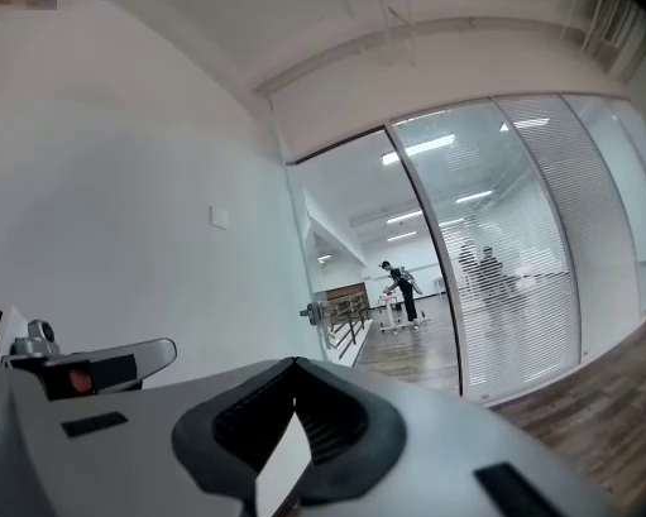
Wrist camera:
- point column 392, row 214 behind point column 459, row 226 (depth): 362.6 cm
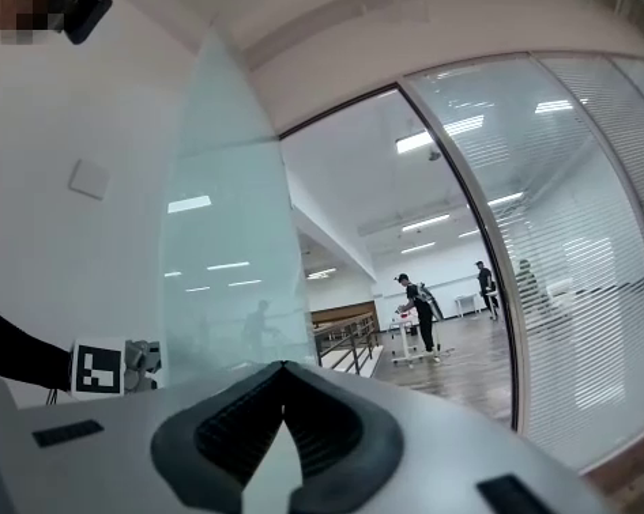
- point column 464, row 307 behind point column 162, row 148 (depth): 413.8 cm
